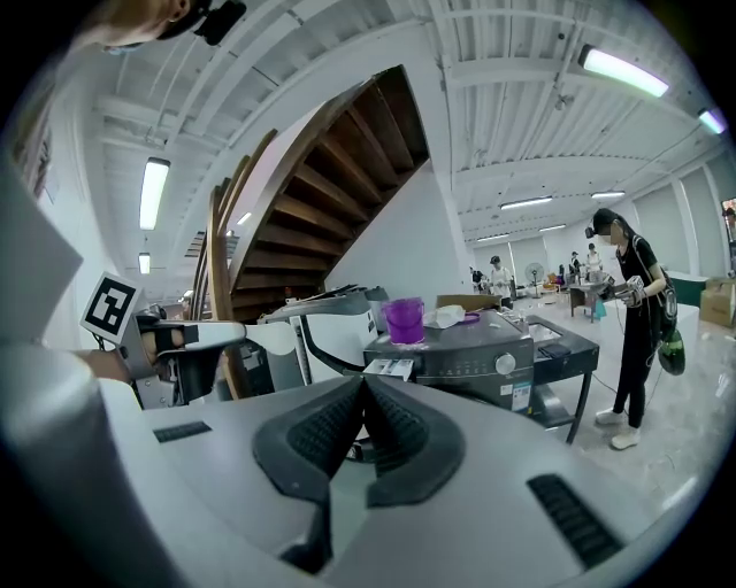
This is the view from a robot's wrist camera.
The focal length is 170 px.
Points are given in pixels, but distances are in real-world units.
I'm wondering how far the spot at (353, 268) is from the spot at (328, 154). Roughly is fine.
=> 1.3 metres
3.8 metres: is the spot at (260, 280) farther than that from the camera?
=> no
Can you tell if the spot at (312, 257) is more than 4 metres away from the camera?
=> no
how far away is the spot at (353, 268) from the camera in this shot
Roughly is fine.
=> 2.2 metres
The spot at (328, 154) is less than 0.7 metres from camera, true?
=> no
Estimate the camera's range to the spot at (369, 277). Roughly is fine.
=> 2.1 metres
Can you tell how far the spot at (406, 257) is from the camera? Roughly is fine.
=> 2.0 metres
